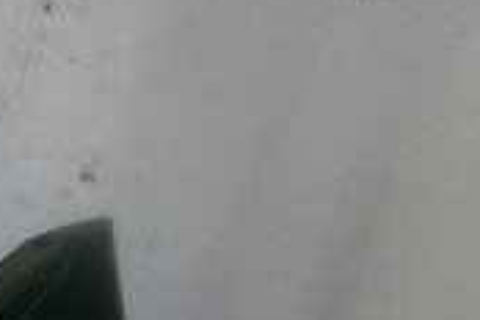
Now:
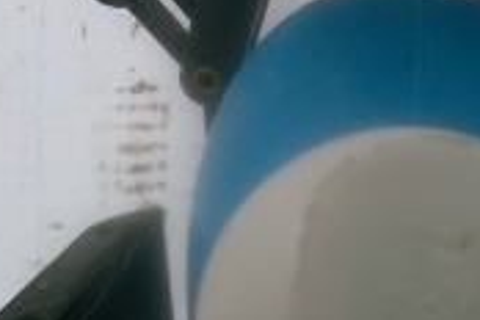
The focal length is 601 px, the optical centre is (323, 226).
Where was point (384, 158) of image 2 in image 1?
moved
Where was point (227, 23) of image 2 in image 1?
moved
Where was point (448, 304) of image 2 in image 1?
out of view
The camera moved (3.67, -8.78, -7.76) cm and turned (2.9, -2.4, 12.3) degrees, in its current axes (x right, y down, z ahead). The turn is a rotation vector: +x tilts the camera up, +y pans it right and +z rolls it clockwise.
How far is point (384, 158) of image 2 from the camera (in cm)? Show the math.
Match in image 1: it moved, so can't triangulate
Estimated depth ≈ 5.9 cm
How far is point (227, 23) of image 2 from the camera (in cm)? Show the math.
Match in image 1: it moved, so can't triangulate
Estimated depth ≈ 10.3 cm
